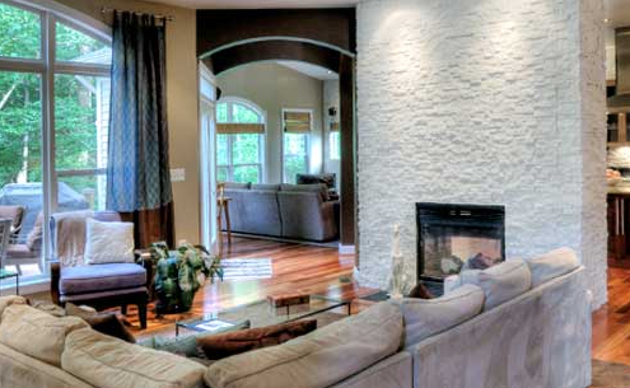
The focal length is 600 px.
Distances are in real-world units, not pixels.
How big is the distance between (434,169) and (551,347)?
2974mm

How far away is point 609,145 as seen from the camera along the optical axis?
10.1 meters

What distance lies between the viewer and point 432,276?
6063 mm

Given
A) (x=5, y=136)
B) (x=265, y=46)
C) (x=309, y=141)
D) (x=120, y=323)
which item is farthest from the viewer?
(x=309, y=141)

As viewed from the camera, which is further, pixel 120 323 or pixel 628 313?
pixel 628 313

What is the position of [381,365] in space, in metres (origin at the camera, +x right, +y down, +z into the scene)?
(0.22, 0.58, 2.07)

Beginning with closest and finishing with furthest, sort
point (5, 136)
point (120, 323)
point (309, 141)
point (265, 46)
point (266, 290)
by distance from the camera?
point (120, 323) → point (5, 136) → point (266, 290) → point (265, 46) → point (309, 141)

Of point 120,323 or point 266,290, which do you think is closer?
point 120,323

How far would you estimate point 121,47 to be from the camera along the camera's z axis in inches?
223

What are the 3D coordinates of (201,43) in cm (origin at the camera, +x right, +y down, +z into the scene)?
(-124, -165, 645)

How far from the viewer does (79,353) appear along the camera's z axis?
1.90 meters

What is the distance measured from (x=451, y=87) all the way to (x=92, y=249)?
3606mm

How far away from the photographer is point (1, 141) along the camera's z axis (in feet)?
16.7

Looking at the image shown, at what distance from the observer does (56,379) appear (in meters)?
1.90

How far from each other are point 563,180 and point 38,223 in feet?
15.3

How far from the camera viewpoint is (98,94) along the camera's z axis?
227 inches

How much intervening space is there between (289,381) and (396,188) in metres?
4.60

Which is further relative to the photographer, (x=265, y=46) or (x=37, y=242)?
(x=265, y=46)

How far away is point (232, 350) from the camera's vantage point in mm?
2089

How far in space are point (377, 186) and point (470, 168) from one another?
3.34 ft

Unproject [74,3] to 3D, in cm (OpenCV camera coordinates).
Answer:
(-224, -178, 537)

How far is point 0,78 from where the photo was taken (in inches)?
199

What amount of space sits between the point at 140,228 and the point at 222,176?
6.41 metres
